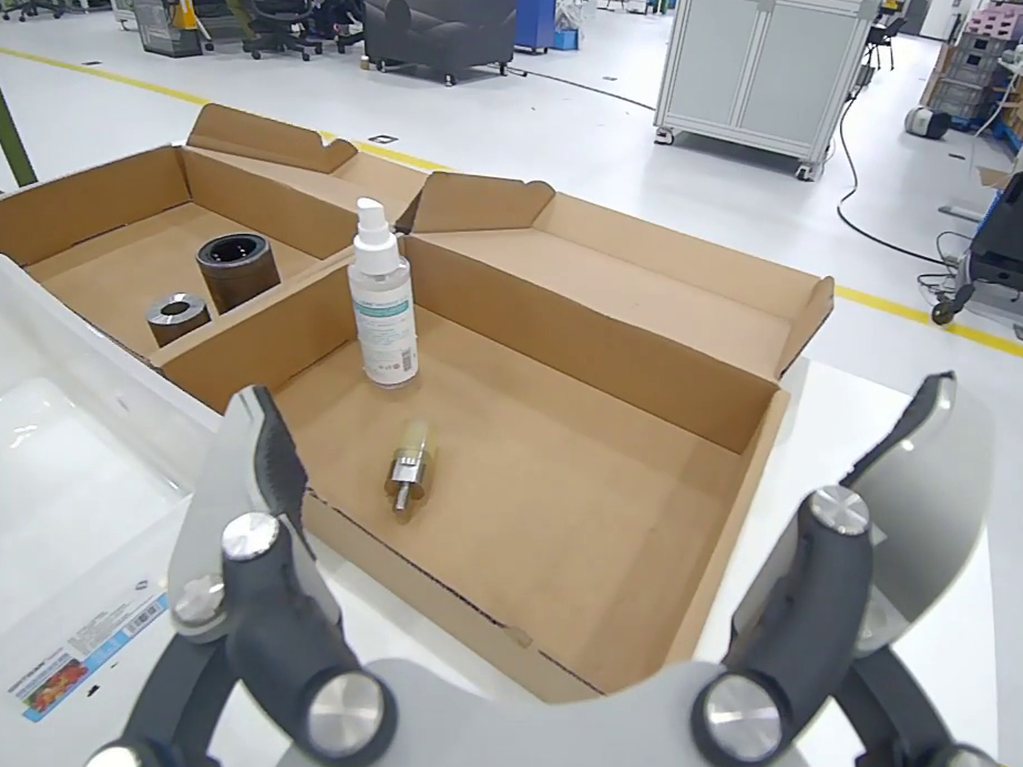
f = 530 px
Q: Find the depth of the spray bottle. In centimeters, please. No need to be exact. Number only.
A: 37
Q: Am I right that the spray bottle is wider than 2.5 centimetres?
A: yes
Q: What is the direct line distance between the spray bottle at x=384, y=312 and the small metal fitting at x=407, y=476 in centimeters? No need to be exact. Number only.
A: 12
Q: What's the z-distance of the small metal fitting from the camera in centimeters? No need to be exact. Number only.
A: 33
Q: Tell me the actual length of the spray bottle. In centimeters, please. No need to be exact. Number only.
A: 14
